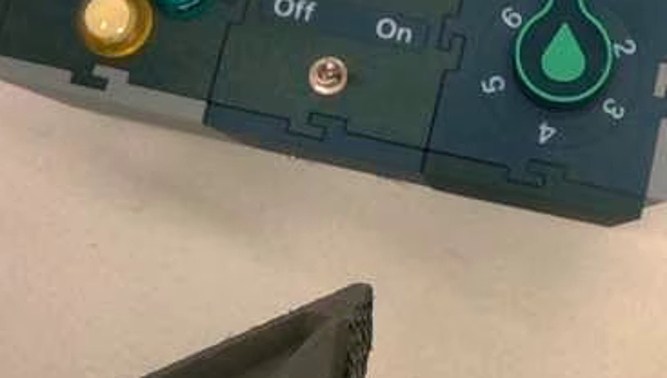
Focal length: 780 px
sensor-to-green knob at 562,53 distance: 31.9 centimetres.
